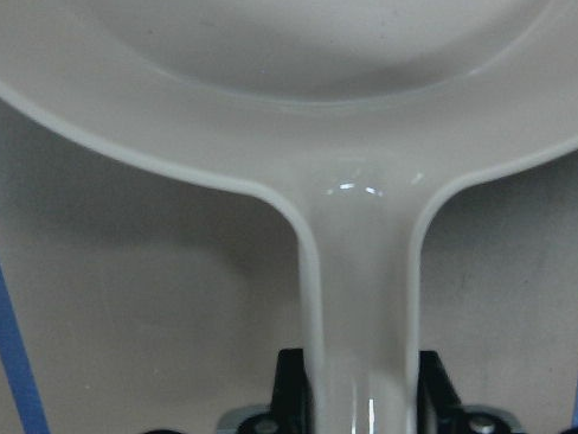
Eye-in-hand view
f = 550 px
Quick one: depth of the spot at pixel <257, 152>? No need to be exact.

The spot at pixel <257, 152> sits about 17 cm away.

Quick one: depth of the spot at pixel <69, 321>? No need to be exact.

The spot at pixel <69, 321> sits about 21 cm away.

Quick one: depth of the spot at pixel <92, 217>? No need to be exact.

The spot at pixel <92, 217> sits about 20 cm away.

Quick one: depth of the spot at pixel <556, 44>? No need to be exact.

The spot at pixel <556, 44> sits about 18 cm away.

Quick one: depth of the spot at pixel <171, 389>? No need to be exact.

The spot at pixel <171, 389> sits about 22 cm away.

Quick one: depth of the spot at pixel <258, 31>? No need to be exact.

The spot at pixel <258, 31> sits about 19 cm away.

